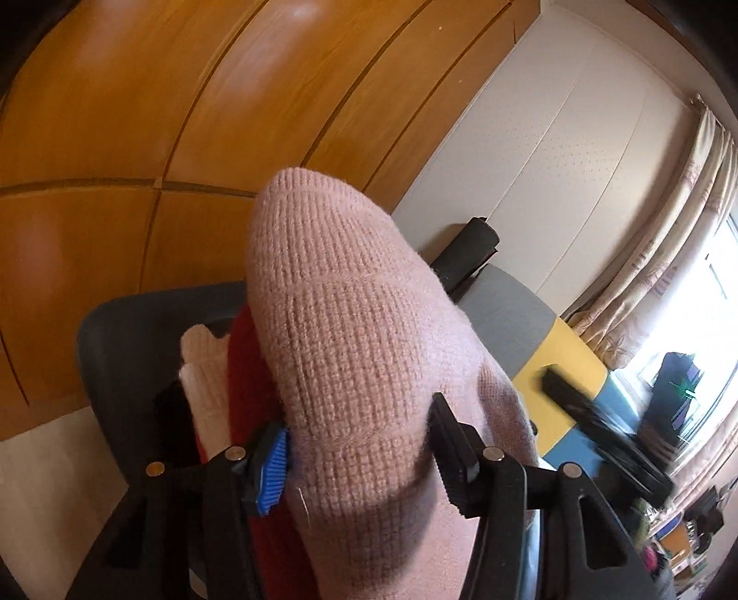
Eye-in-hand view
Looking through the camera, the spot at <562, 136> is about 93.4 cm away.
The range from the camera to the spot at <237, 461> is 7.5 cm.
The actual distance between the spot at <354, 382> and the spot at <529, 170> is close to 147.9 cm.
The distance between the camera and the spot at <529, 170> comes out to 107.1 cm.
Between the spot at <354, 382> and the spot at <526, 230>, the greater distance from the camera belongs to the spot at <526, 230>.
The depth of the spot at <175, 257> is 55.7 cm.
